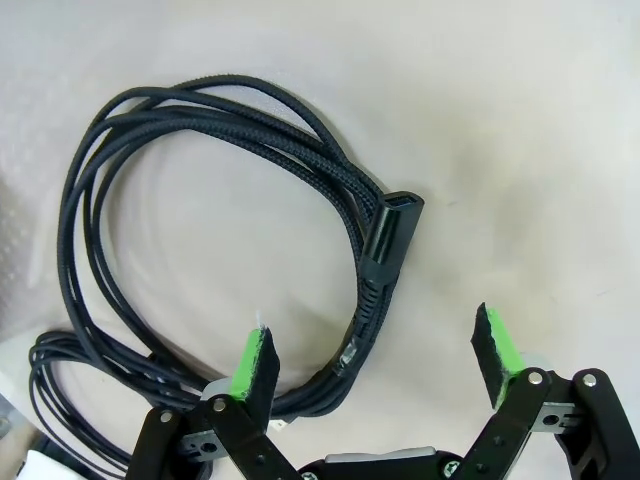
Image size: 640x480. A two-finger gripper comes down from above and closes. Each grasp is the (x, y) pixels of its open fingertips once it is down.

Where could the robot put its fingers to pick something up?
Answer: [[322, 321], [391, 346]]

